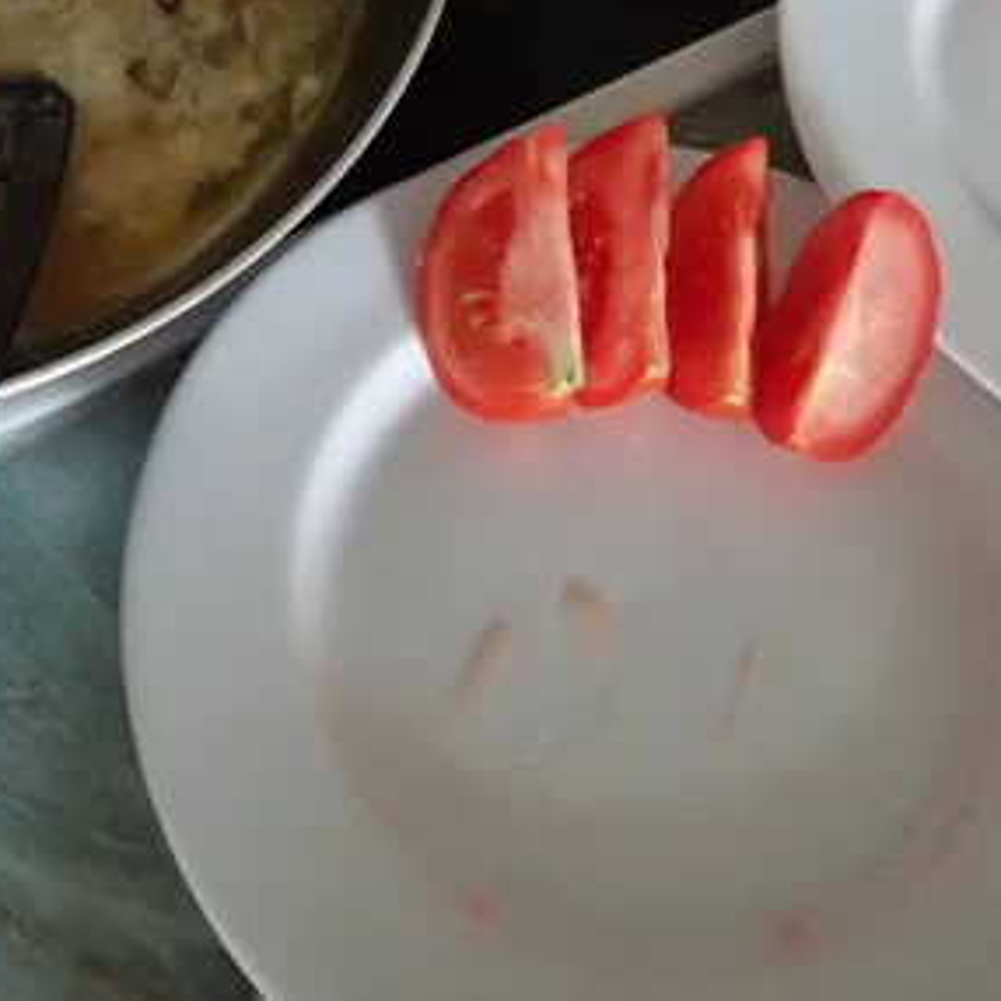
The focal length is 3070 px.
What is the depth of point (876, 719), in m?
0.61
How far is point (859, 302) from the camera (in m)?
0.62
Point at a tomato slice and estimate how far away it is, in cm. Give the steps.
Position in the image: (621, 260)
Edge pixels: (617, 404), (624, 124)
Apparent size = √((624 - 617)² + (404 - 124)²) = 280 px
Real size ≈ 5.8 cm
Distance = focal length × real size / apparent size = 3070 × 5.8 / 280 = 63.6 cm
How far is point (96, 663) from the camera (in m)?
0.64
